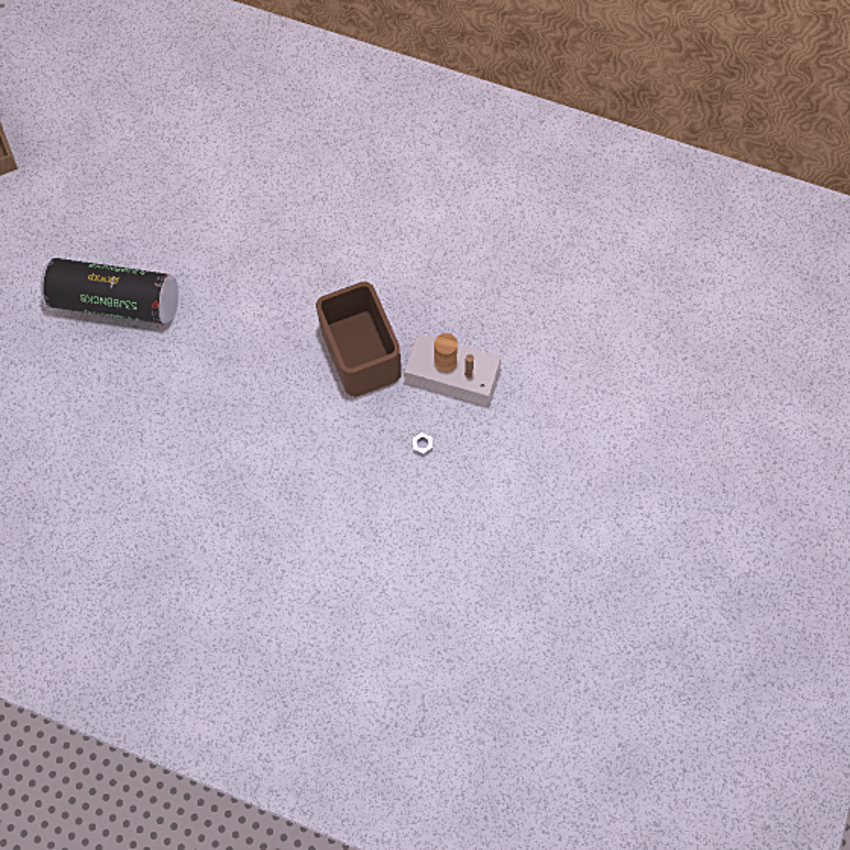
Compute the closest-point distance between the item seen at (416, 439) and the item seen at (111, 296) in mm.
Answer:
288
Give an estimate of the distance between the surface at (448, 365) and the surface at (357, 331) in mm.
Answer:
119
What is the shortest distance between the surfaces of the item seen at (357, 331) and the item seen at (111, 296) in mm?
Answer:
158
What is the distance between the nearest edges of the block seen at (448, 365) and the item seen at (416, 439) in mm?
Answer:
51
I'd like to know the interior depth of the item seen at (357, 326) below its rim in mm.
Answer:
58
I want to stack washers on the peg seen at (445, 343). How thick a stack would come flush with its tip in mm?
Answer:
43
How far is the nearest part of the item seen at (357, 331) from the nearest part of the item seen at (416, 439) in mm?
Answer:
66
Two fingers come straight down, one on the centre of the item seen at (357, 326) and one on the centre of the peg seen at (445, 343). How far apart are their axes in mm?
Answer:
92
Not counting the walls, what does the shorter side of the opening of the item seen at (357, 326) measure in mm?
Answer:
53
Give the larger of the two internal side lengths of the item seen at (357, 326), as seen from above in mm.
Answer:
82
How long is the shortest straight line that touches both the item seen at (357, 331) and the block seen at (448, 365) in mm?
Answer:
6
